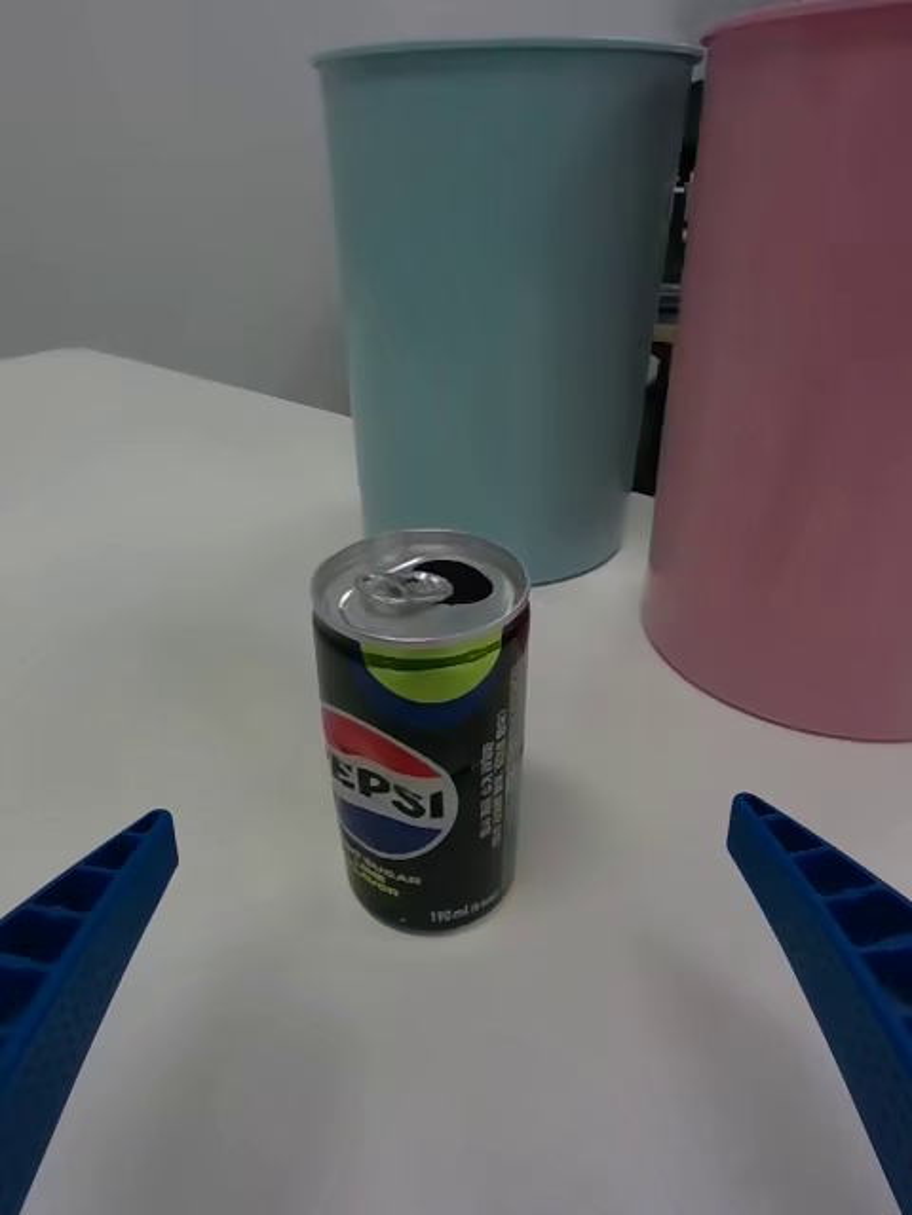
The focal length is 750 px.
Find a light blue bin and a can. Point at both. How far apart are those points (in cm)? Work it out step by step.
Light blue bin: pixel (502, 255), depth ≈ 28.7 cm
Can: pixel (422, 669), depth ≈ 16.1 cm
Offset in the image plane ≈ 15.3 cm
Depth offset = 28.7 - 16.1 = 12.6 cm
Total distance = √(offset in the image plane² + depth offset²) = √(15.3² + 12.6²) = 19.8 cm
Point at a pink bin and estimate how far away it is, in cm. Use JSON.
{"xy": [783, 534], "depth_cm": 25.1}
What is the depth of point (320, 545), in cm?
41.3
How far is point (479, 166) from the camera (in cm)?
27.0
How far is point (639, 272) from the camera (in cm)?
31.0
